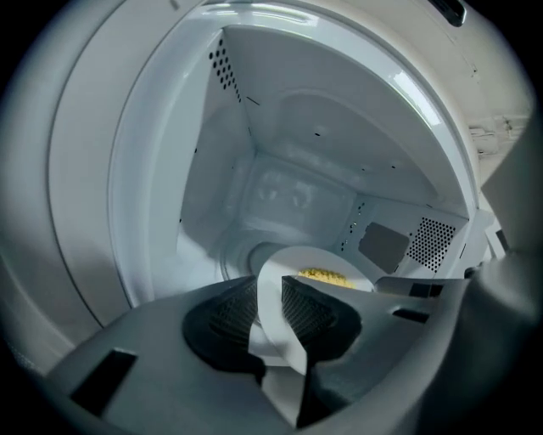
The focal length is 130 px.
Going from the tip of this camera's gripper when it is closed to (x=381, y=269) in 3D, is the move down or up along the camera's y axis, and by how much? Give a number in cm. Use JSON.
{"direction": "down", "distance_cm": 4.1}

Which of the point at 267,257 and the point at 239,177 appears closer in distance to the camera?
the point at 267,257

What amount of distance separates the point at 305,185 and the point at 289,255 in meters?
0.20

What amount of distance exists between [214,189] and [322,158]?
18.9 cm

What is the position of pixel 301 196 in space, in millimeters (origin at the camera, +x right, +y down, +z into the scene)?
(73, -46, 301)

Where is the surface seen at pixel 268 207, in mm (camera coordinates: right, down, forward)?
(-6, -19, 307)

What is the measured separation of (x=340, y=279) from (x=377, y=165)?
172 mm

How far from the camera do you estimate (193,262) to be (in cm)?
12.0

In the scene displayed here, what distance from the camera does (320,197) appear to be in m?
0.30

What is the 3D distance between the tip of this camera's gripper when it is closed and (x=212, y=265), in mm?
82

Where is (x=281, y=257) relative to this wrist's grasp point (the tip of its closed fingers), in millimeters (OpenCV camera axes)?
(3, -9, 22)

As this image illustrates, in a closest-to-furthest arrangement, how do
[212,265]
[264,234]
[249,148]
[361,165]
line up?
[212,265] < [361,165] < [249,148] < [264,234]

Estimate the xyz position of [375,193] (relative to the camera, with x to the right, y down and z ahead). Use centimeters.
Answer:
(22.1, -4.8, 22.7)

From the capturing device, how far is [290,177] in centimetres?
28.9

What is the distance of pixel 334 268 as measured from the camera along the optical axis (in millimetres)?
144

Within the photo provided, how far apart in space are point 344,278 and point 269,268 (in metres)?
0.10

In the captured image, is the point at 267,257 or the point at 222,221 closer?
the point at 267,257

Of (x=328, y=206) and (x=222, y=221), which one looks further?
(x=328, y=206)

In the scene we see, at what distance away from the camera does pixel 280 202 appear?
30.4cm

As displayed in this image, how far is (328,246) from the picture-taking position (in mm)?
328

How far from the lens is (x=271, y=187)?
0.967 ft

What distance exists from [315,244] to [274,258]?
0.758 ft

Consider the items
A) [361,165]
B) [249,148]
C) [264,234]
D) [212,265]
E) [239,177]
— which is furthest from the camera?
[264,234]

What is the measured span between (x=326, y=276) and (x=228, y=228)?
0.610ft

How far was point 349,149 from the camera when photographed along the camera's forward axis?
0.500 feet

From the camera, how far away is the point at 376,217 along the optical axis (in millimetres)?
224

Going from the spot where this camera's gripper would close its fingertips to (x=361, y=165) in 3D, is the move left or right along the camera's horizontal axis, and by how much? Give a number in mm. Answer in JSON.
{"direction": "right", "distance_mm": 140}
